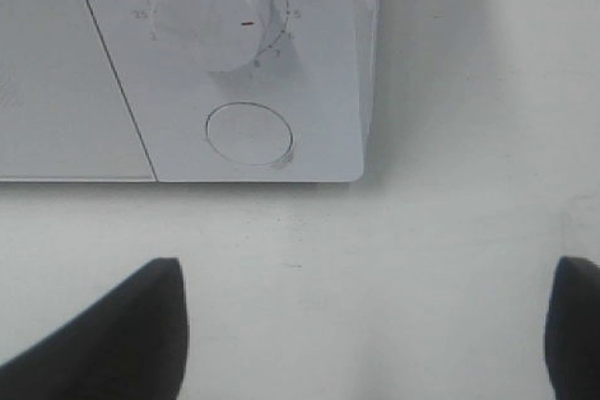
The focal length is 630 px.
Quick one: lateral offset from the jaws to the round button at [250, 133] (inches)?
Close to 1.7 inches to the left.
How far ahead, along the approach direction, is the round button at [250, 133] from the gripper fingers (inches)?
About 5.7 inches.
